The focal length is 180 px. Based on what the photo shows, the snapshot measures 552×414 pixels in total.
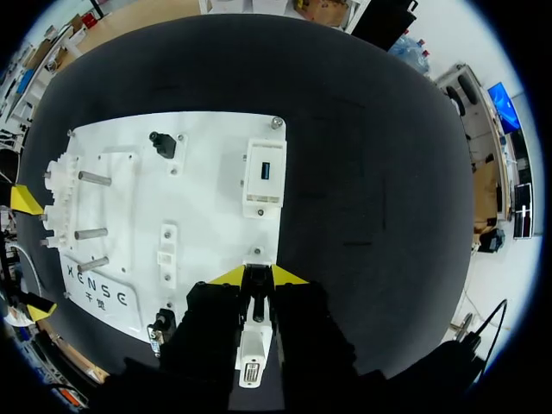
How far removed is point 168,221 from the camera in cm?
14.1

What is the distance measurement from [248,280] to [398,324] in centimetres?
24.6

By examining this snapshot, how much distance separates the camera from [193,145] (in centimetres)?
14.6

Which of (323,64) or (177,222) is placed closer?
(177,222)

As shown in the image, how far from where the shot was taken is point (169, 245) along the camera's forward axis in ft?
0.455

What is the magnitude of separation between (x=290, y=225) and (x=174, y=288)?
4.73 inches

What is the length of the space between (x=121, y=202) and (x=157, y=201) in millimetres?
42

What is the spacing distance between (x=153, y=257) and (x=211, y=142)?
0.116 meters

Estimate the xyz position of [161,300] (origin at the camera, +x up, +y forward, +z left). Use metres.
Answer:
(-0.094, 0.135, 0.100)

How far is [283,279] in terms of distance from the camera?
0.291 feet

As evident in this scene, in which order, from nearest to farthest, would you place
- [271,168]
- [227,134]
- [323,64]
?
[271,168] < [227,134] < [323,64]

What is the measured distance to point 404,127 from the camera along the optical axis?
176 mm

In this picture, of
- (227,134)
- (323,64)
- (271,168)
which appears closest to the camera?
(271,168)

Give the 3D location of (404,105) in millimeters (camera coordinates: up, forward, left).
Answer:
(139, 179, -198)

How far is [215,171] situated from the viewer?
147mm

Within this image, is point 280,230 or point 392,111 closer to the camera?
point 280,230

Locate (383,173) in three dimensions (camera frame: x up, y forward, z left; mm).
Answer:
(31, 168, -127)

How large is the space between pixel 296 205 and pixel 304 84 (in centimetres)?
13.2

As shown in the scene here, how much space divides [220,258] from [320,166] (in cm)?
12.0

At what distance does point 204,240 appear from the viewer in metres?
0.143

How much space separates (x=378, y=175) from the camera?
0.167 meters

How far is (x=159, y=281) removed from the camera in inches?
5.36
